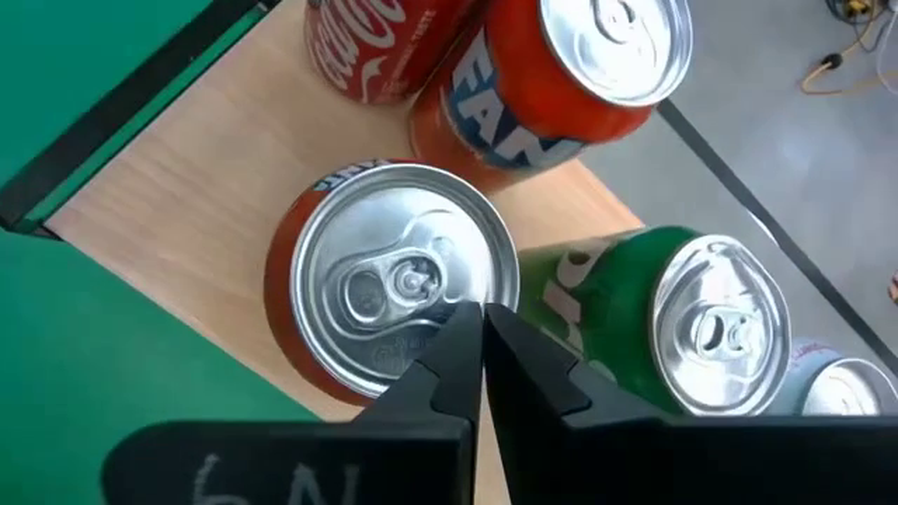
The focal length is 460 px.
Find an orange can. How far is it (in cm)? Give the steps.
Pixel: (394, 274)
Edge pixels: (274, 337), (486, 197)
Size in the image = √((486 − 274)² + (337 − 197)²) = 254 px
True size ≈ 6.3 cm
Distance = focal length × true size ÷ size in the image = 460 × 6.3 ÷ 254 = 11.4 cm
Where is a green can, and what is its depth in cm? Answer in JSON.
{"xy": [688, 330], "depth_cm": 13.0}
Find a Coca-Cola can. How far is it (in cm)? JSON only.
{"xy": [372, 44], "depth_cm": 16.7}
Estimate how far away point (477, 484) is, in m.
0.235
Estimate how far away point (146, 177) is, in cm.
19.3
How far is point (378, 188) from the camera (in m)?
0.112
